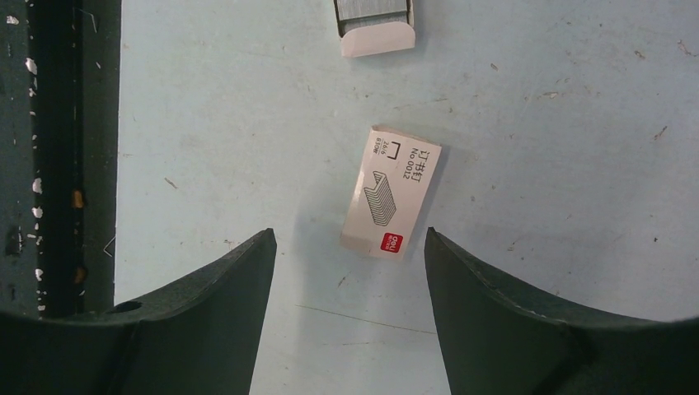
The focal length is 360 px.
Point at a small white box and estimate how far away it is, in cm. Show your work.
Position in the image: (401, 156)
Edge pixels: (368, 254), (408, 134)
Span in pixels = sqrt((408 - 368)**2 + (254 - 134)**2) = 126 px
Real span ~ 5.4 cm
Depth = focal length * real span / span in pixels = 360 * 5.4 / 126 = 15.4 cm
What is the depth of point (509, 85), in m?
0.15
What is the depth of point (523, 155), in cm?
16.4
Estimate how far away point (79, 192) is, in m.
0.18
